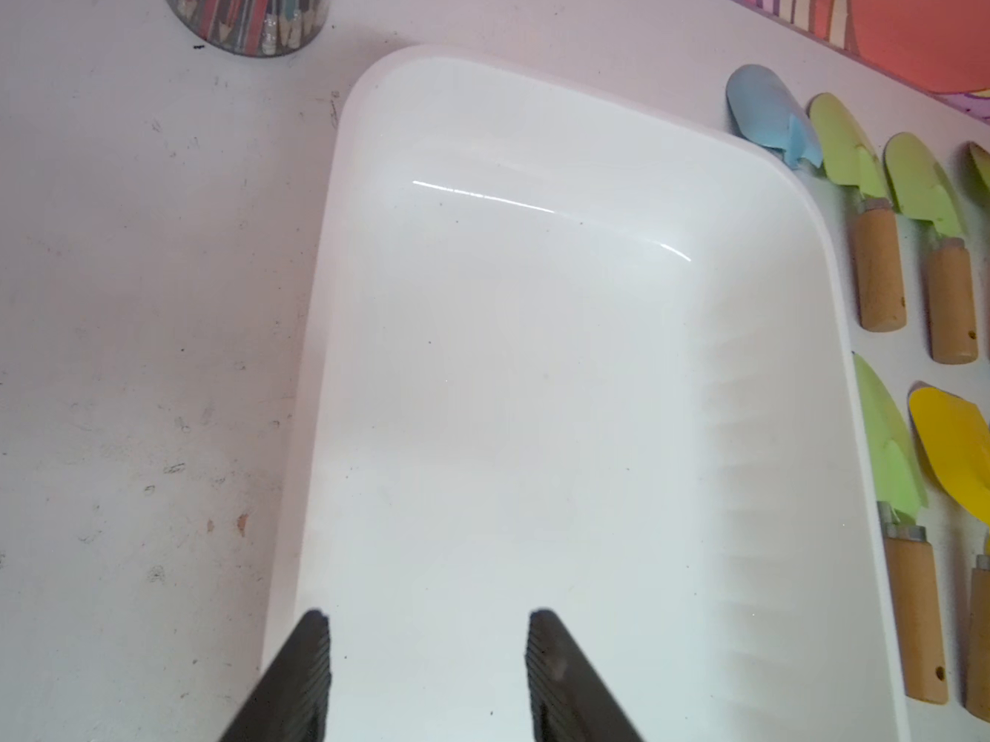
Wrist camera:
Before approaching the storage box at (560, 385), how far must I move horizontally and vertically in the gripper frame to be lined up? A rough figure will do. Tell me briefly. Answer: Go 0.07 m to the right and 0.04 m down.
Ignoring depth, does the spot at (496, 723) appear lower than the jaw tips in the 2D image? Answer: Yes.
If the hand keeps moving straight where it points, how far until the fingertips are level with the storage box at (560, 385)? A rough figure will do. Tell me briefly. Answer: 0.16 m along the approach axis.
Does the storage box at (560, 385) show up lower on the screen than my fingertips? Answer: No.
